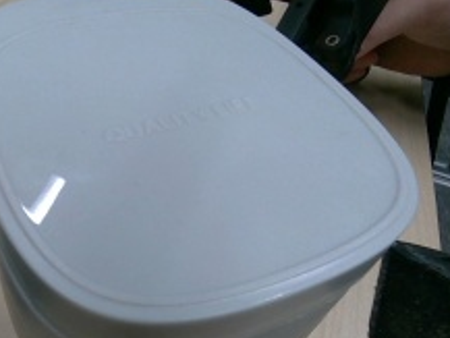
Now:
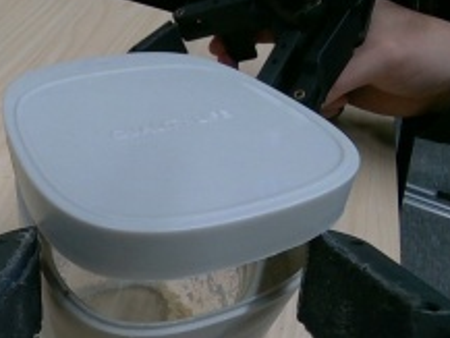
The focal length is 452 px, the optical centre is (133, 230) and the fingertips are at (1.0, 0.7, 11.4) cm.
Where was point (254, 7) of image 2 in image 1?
out of view
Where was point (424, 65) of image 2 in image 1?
out of view
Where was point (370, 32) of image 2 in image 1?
out of view
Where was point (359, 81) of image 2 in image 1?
[394, 30]
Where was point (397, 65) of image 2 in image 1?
[440, 7]
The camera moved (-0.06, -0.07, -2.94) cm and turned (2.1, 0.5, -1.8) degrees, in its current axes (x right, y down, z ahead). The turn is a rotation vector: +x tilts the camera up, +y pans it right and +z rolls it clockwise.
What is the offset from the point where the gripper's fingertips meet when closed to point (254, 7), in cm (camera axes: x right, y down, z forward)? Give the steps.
Match in image 1: out of view, so can't triangulate
Estimated depth: about 25.6 cm
Right of the camera: about 6.9 cm
Down from the camera: about -12.8 cm
From the fingertips = (right, down, depth) - fingertips = (6.9, -12.8, 25.6) - (1.0, 0.7, 11.4) = (5.9, -13.5, 14.2) cm
Would the fingertips close on that exact spot? no
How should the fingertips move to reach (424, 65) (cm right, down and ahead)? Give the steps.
Match in image 1: out of view, so can't triangulate
Estimated depth: about 25.7 cm
Right of the camera: about 16.7 cm
Down from the camera: about -9.5 cm
From the fingertips = (right, down, depth) - fingertips = (16.7, -9.5, 25.7) - (1.0, 0.7, 11.4) = (15.7, -10.2, 14.3) cm
Would the fingertips close on that exact spot? no
